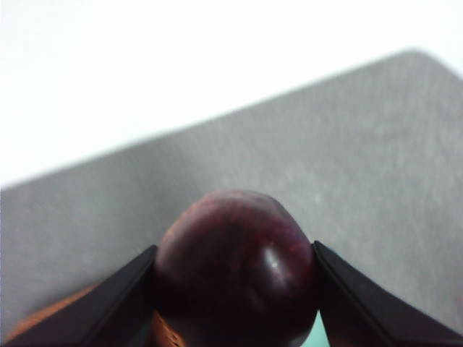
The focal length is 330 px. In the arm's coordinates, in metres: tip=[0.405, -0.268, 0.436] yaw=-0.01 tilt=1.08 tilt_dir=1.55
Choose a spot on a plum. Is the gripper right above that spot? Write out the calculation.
Plum: at (235, 271)
Going straight down, the gripper lands at: (239, 252)
Offset right in the image: about -0.002 m
Offset up in the image: about -0.021 m
Image right, in the arm's axes = (cos(yaw), sin(yaw)) = (cos(-0.01), sin(-0.01)) = (1.000, -0.010)
Image up, in the arm's axes = (-sin(yaw), cos(yaw)) = (0.010, 1.000)
Move = offset right * image right + offset up * image up = -0.002 * (1.000, -0.010) + (-0.021) * (0.010, 1.000) = (-0.002, -0.021) m
Target = tip + move = (0.405, -0.268) + (-0.002, -0.021) = (0.403, -0.289) m
Distance to move = sqrt((-0.002)^2 + (-0.021)^2) = 0.021 m
Lined up (within 0.02 m)? 0.021 >= 0.02, so no
